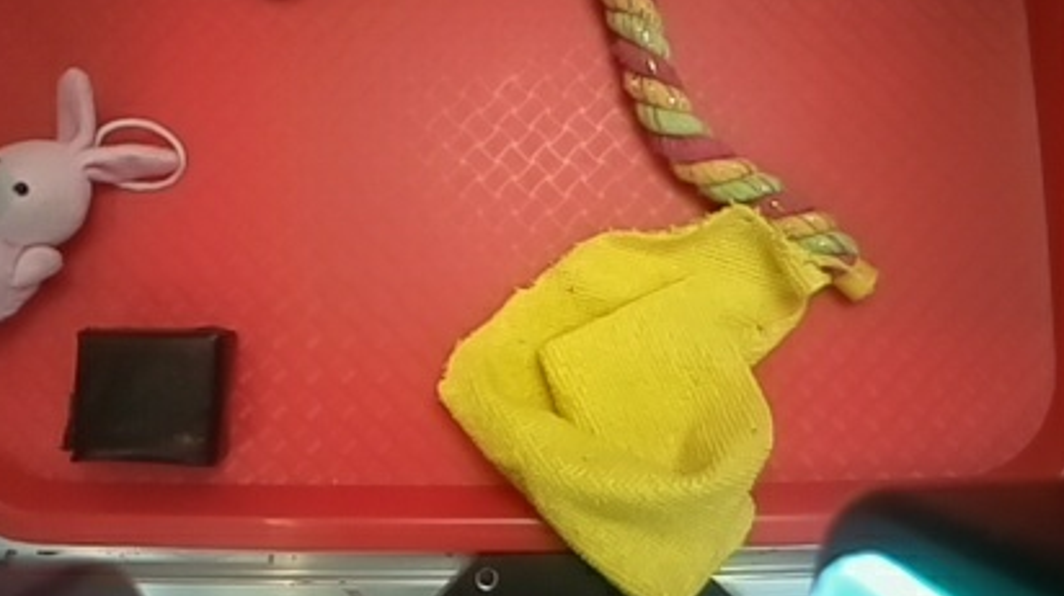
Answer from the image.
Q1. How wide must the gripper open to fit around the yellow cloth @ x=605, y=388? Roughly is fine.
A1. 11 cm.

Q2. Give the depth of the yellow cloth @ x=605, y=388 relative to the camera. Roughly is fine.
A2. 27 cm.

